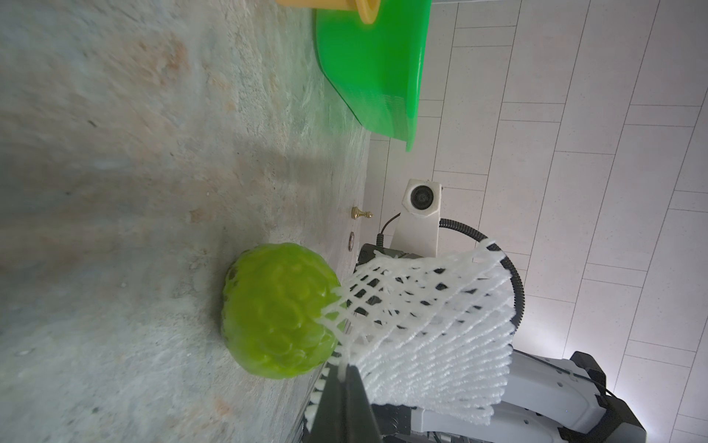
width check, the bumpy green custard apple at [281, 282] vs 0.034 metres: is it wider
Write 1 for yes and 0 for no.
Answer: 1
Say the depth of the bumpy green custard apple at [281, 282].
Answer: The depth is 12.6 centimetres.
